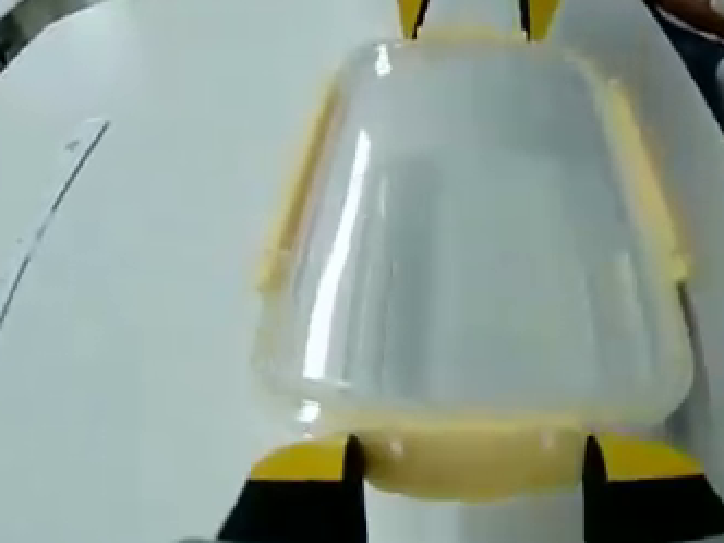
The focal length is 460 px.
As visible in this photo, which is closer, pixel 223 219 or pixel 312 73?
pixel 223 219

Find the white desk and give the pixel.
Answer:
(90, 426)

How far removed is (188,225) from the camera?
0.306 m

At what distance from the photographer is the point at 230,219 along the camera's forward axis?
0.301 m

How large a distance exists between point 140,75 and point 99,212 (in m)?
0.224

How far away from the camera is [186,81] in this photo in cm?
42.6

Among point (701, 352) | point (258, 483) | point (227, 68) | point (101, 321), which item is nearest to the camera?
point (258, 483)

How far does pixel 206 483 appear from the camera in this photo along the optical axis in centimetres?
20.8

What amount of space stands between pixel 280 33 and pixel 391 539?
18.28 inches

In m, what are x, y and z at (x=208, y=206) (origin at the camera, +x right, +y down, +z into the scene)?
(-0.110, -0.043, 0.312)

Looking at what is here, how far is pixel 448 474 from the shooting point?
10.9 cm

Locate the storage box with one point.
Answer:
(472, 240)

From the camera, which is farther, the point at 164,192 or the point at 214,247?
the point at 164,192

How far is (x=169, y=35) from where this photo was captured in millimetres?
517

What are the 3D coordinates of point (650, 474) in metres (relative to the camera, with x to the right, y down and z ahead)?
(0.056, 0.044, 0.075)

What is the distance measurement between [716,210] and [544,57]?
151 mm

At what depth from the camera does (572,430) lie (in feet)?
0.334

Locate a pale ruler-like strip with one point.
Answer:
(31,249)

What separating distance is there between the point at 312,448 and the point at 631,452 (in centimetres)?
7.4

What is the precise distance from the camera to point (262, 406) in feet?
0.738
